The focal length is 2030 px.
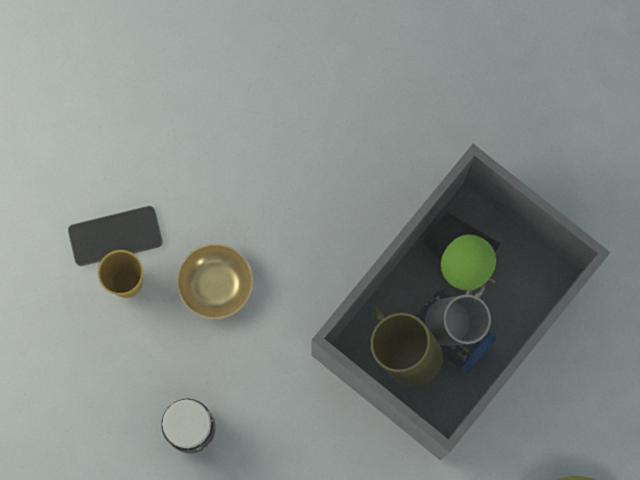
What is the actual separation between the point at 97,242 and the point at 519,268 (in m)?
0.669

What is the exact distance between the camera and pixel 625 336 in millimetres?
3202

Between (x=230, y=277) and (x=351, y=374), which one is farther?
(x=230, y=277)

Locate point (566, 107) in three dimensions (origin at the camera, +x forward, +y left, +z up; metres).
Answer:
(3.262, -0.395, 0.213)

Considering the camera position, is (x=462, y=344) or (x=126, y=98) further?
(x=126, y=98)

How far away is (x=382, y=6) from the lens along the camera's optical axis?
129.43 inches

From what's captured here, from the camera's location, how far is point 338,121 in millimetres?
3257

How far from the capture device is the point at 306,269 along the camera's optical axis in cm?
321.8

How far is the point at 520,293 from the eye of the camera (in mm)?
3210

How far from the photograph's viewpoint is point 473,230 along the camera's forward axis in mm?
3157

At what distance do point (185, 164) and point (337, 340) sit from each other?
0.372m

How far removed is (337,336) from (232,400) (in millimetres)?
193

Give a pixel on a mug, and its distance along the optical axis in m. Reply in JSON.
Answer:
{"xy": [406, 349], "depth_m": 3.089}

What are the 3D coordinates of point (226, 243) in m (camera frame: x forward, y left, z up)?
(3.224, 0.148, -0.006)

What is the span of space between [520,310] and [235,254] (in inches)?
18.02

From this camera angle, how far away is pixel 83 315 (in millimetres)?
3204

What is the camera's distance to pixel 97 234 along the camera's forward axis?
10.554 feet
